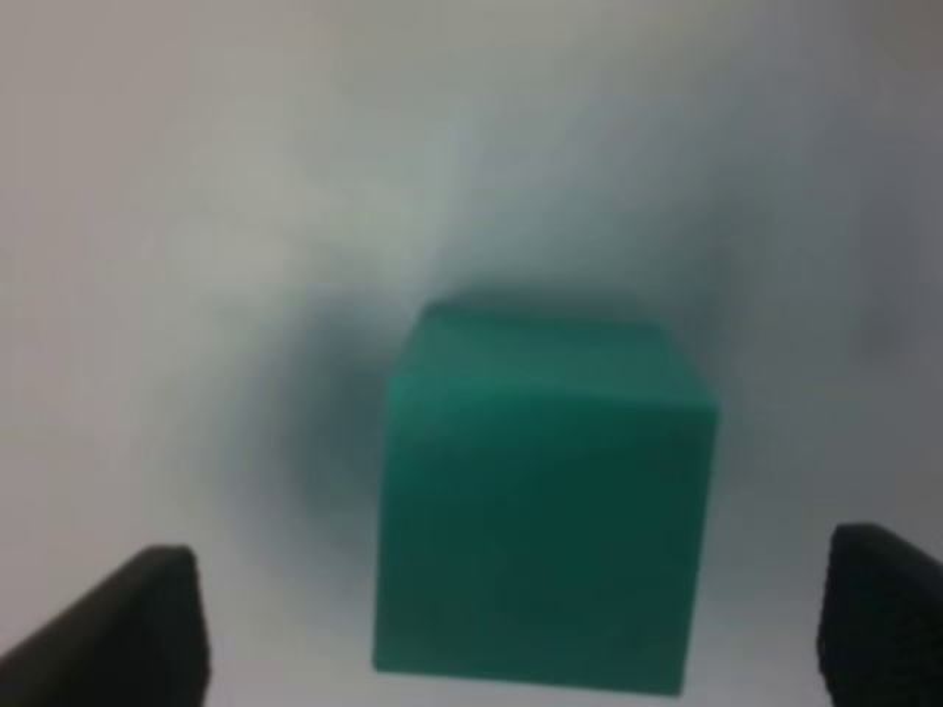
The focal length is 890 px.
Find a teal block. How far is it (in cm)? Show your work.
Location: (544, 501)
Endpoints: (384, 477), (707, 505)
Size in the image = sqrt((707 - 384)^2 + (505 - 477)^2) = 324 px
True size: about 3.9 cm
Distance from the camera = focal length * true size / size in the image = 890 * 3.9 / 324 = 10.7 cm
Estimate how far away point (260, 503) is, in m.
0.15
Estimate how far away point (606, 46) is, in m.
0.14
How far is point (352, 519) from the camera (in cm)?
15.1
